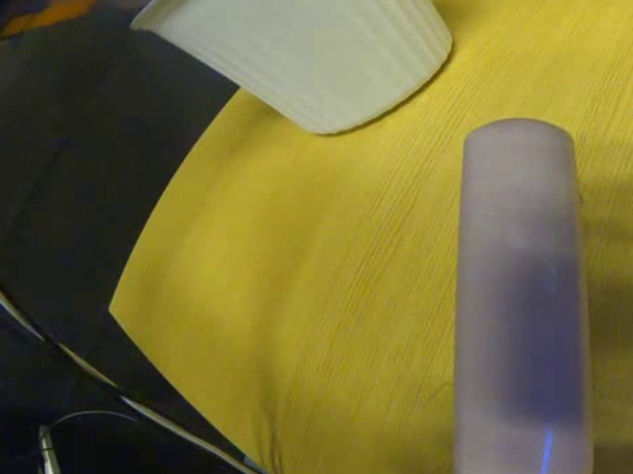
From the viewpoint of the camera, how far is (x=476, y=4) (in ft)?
1.22

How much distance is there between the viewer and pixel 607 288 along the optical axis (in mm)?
165

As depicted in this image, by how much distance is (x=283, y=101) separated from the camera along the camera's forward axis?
1.146 ft

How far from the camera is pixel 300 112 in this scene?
14.10 inches

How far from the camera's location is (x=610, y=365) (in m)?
0.15

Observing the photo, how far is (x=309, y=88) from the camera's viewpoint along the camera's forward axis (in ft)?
1.07
